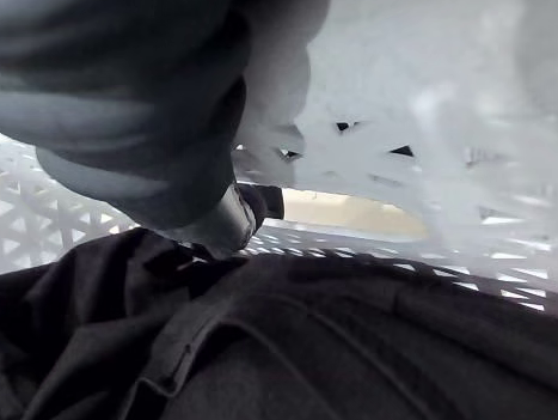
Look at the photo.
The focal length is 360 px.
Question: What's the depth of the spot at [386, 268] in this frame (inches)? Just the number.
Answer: 5

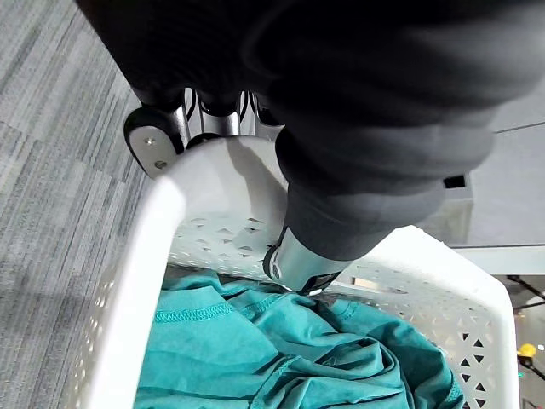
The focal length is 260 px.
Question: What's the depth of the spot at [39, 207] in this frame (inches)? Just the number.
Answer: 21

